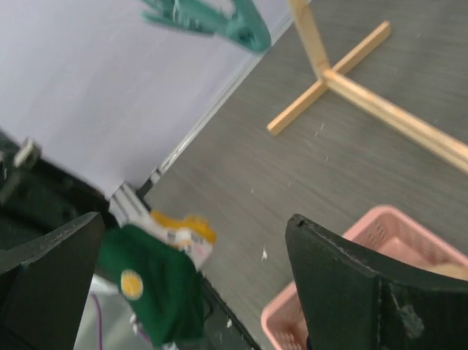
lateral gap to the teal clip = Right: 23 mm
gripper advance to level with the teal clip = 88 mm
